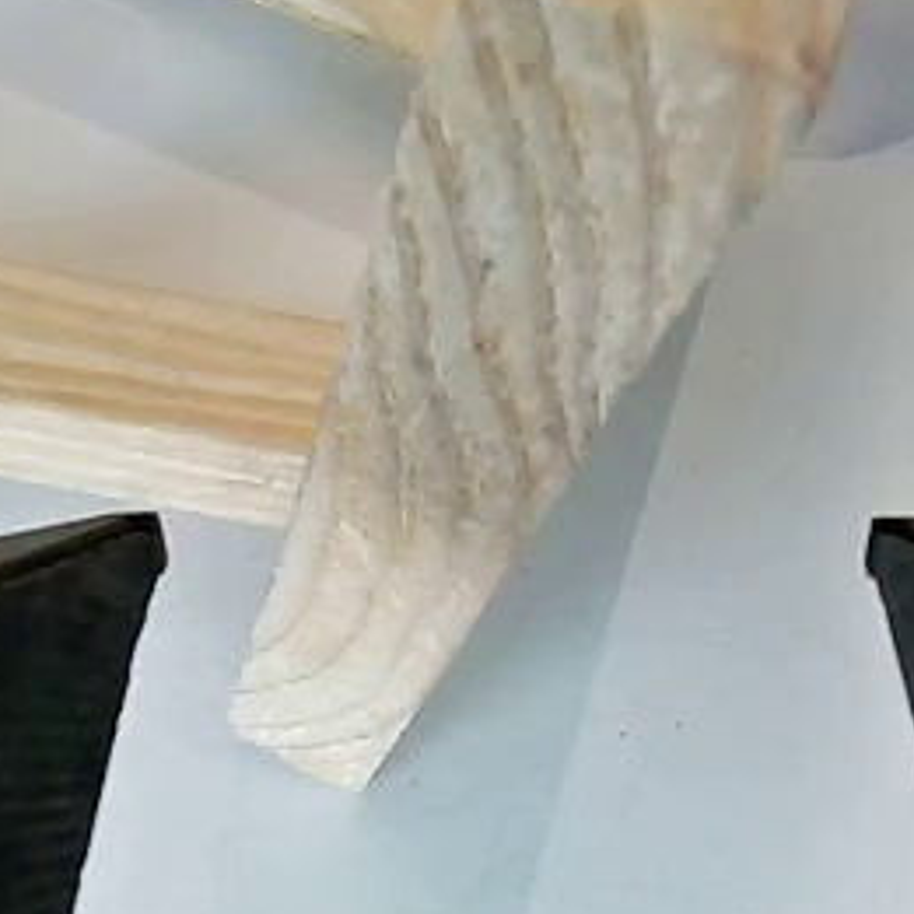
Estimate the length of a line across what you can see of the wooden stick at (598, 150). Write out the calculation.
Physical span ≈ 2.7 cm
Edge pixels: (428, 66), (735, 219)
Span in pixels = √((735 − 428)² + (219 − 66)²) = 343 px
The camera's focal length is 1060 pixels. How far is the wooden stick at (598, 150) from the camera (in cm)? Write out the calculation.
Depth = focal length × physical span ÷ span in pixels = 1060 × 2.7 ÷ 343 = 8.3 cm
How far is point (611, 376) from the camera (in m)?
0.095
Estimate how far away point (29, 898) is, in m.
0.078
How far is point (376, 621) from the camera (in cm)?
12.8
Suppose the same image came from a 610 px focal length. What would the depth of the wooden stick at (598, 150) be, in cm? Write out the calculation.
Depth = focal length × physical span ÷ span in pixels = 610 × 2.7 ÷ 343 = 4.8 cm
